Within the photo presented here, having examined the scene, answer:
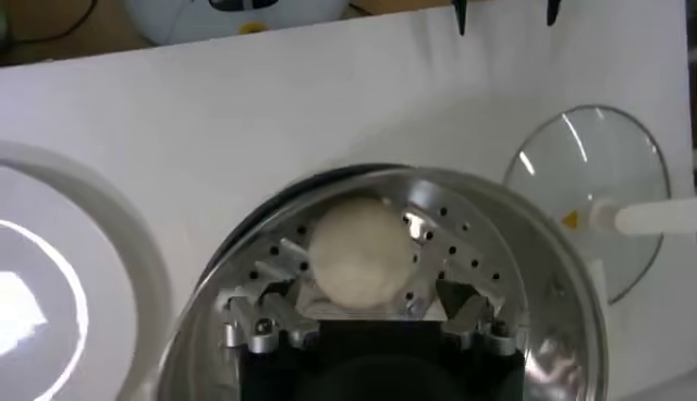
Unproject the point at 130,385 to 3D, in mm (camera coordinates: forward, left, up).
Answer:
(382, 241, -198)

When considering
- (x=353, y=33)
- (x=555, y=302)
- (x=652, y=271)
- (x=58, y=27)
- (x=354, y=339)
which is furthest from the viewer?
(x=58, y=27)

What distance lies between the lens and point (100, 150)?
354mm

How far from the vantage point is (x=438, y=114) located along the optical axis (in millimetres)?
434

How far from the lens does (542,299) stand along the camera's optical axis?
29.8cm

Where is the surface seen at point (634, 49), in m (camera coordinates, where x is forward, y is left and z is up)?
(0.493, -0.393, 0.212)

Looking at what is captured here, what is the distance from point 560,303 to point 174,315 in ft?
1.231

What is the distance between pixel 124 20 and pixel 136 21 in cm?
5.6

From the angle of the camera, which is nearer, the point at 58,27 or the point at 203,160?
the point at 203,160

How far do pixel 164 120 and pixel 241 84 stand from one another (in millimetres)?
86

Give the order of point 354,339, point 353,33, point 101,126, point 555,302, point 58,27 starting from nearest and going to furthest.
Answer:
point 354,339
point 555,302
point 101,126
point 353,33
point 58,27

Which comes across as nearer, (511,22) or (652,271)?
(511,22)

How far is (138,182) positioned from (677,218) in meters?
0.627

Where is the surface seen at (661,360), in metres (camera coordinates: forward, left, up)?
(0.573, -0.499, -0.255)

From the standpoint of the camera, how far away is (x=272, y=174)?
15.52 inches

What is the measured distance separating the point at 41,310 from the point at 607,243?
703 mm

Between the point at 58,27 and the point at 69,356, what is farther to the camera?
the point at 58,27

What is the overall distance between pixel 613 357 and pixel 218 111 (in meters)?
0.668

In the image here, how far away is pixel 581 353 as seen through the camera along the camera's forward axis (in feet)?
0.876

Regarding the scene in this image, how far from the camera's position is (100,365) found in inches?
14.25

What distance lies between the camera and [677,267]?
56.2 centimetres

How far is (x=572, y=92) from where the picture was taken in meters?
0.476

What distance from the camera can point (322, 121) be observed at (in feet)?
1.318
